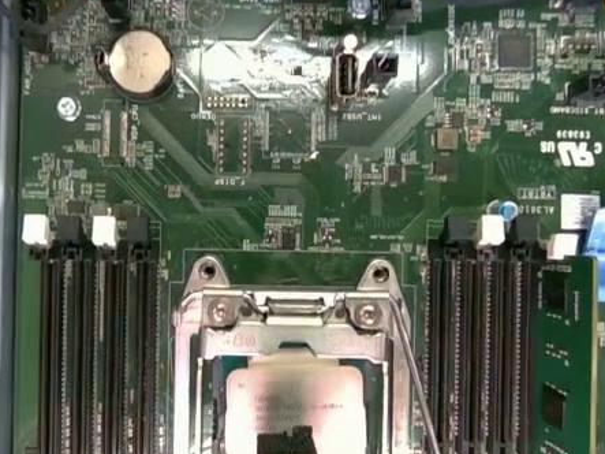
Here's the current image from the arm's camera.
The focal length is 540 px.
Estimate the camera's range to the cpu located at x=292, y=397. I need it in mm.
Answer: 167 mm or so.
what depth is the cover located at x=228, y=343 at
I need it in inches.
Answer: Approximately 6.6 in.
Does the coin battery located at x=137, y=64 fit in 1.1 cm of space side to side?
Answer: No
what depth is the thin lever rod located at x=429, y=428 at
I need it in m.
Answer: The depth is 0.173 m.
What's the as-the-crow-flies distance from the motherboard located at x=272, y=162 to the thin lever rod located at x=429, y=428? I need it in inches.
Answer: Best guess: 3.9 in.
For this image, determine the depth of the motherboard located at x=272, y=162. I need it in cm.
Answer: Somewhere near 17.7 cm.
